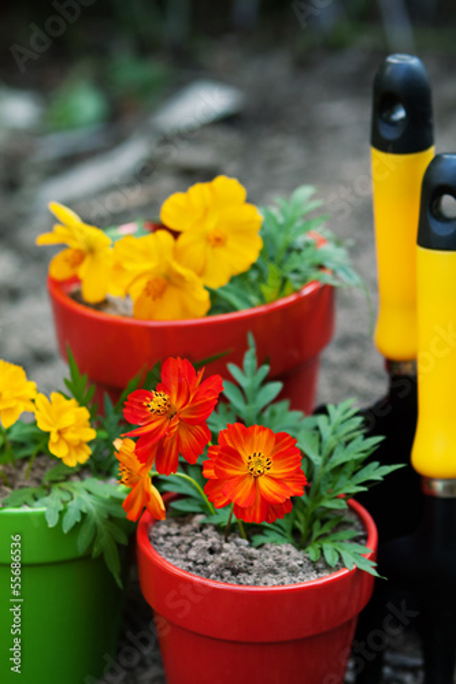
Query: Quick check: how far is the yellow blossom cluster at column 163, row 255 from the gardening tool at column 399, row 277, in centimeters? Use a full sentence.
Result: The real-world distance between the yellow blossom cluster at column 163, row 255 and the gardening tool at column 399, row 277 is approximately 11.9 centimeters.
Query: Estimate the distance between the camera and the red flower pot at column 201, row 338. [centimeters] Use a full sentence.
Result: The z-distance from the camera to the red flower pot at column 201, row 338 is 75.4 centimeters.
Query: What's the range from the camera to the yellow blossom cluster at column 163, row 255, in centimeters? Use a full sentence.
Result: The estimated depth of the yellow blossom cluster at column 163, row 255 from the camera is 74.2 centimeters.
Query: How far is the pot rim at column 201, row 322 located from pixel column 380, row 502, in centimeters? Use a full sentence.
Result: Taking depth into account, the pot rim at column 201, row 322 and pixel column 380, row 502 are 13.1 centimeters apart.
